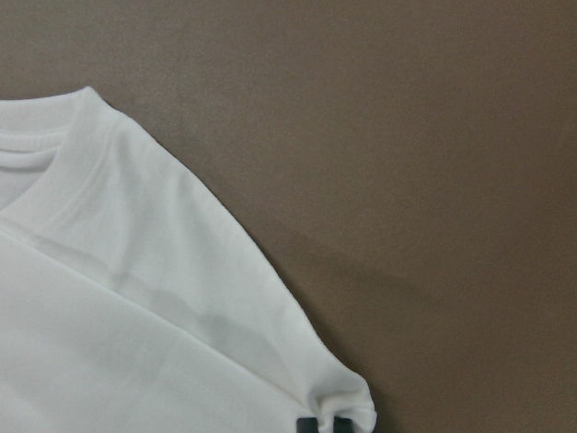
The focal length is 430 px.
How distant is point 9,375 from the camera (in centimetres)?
19.5

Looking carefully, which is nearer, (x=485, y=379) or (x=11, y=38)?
(x=485, y=379)

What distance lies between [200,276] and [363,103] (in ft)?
0.34

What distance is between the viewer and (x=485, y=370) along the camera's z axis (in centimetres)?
16.0

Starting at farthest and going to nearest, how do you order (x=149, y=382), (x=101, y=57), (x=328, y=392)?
(x=101, y=57) → (x=149, y=382) → (x=328, y=392)

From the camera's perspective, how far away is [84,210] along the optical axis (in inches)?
7.89

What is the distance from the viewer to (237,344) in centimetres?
17.7

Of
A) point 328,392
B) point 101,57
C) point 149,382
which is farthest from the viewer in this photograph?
point 101,57

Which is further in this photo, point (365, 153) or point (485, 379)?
point (365, 153)

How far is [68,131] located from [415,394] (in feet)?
0.64

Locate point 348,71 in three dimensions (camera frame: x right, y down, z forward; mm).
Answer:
(27, -65, 190)

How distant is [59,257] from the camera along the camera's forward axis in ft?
0.65

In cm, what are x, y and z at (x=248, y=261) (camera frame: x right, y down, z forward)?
(-1.7, 1.9, 18.1)

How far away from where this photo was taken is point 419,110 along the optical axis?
0.593ft

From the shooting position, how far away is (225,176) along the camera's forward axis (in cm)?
19.2

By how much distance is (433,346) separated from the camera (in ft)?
0.54

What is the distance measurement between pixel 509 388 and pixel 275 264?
0.329ft

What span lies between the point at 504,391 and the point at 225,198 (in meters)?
0.13

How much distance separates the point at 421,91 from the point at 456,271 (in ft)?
0.25

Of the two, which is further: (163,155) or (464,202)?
(163,155)

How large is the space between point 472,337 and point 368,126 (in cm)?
9.5

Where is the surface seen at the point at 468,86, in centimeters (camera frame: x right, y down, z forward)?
(7.6, -5.5, 17.9)

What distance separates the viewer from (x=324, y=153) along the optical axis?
185 millimetres
